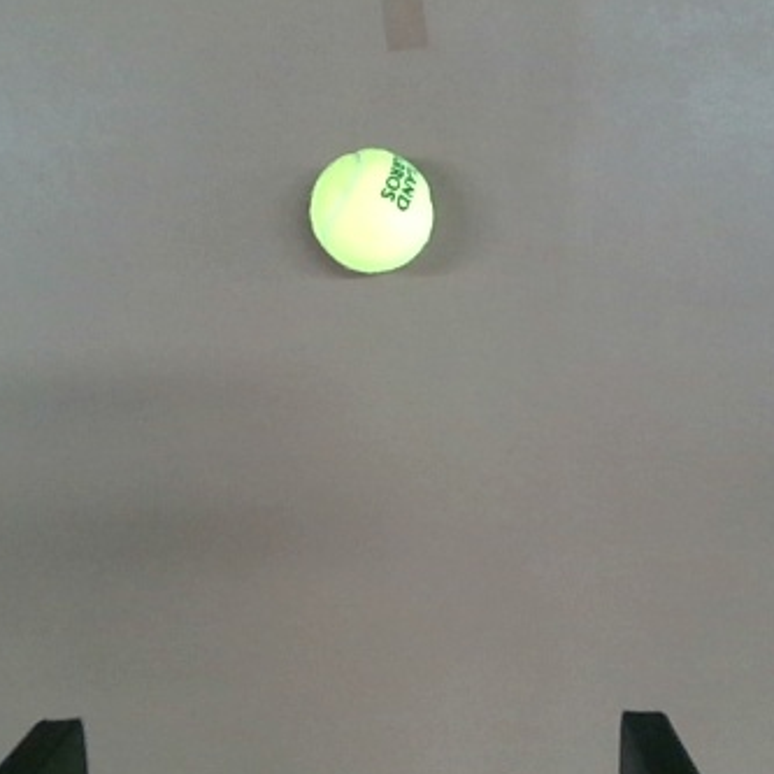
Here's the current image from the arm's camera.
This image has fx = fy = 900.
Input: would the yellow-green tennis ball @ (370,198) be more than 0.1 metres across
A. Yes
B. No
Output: B. No
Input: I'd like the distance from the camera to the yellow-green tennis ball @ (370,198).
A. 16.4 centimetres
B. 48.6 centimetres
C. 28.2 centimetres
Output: B. 48.6 centimetres
